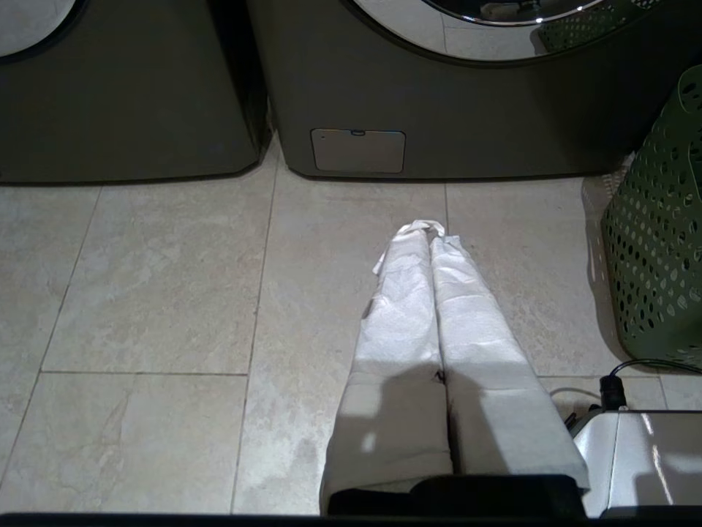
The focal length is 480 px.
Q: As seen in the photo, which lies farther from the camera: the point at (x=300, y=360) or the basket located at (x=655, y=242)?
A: The point at (x=300, y=360)
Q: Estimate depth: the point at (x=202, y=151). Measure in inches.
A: 33.9 inches
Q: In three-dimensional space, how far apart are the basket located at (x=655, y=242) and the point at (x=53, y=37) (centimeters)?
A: 87.0 centimeters
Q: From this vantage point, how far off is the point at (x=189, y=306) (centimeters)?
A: 83.2 centimeters
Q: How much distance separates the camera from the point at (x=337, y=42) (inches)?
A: 25.8 inches
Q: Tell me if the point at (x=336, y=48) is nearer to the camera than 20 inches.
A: No
